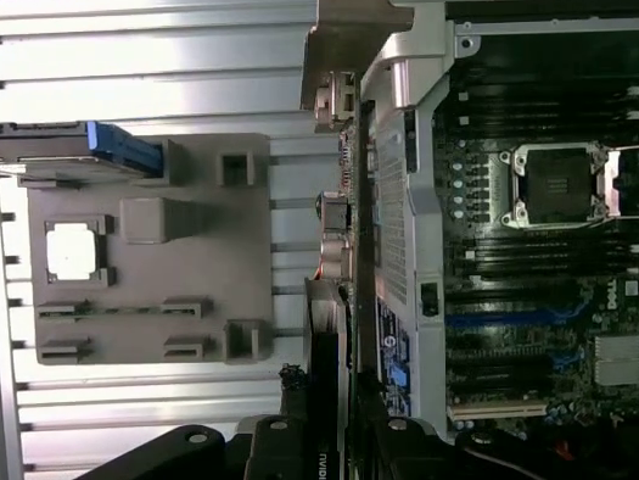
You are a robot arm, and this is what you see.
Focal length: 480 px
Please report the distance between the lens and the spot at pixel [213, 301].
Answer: The camera is 17.3 inches from the spot at pixel [213, 301].
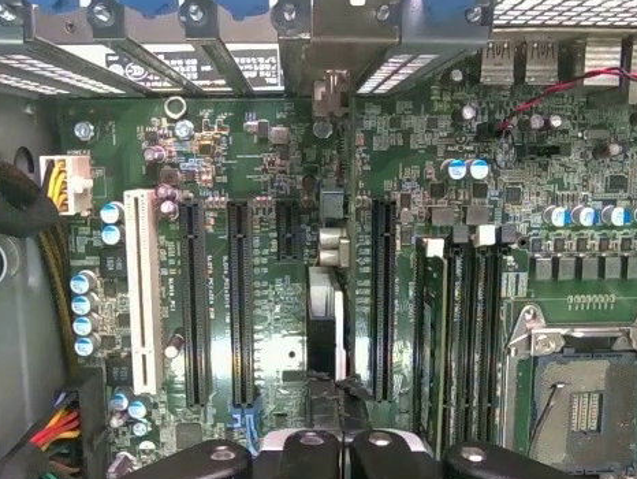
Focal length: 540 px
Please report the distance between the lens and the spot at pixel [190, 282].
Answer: The camera is 9.2 inches from the spot at pixel [190, 282].
